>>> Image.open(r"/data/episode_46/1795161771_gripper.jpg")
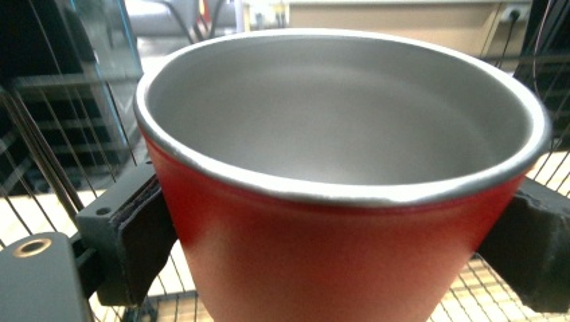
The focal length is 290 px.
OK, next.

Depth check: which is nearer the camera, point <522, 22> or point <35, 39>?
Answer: Point <35, 39>.
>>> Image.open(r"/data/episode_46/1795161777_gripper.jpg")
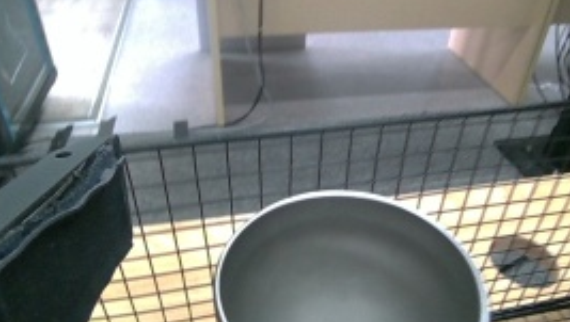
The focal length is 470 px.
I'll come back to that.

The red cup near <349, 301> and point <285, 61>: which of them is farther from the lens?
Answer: Point <285, 61>.
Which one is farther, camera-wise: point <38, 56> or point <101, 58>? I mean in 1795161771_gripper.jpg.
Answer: Point <101, 58>.
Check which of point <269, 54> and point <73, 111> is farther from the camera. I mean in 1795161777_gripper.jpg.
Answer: Point <269, 54>.
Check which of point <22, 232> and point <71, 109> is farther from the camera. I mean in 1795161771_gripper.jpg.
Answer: Point <71, 109>.
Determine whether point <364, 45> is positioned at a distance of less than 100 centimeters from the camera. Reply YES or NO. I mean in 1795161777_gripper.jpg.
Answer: NO.
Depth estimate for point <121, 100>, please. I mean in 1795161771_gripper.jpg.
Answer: About 138.9 centimeters.
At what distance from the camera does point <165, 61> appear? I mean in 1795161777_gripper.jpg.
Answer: About 201.4 centimeters.
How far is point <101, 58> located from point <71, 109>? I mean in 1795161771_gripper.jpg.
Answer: About 31.5 centimeters.
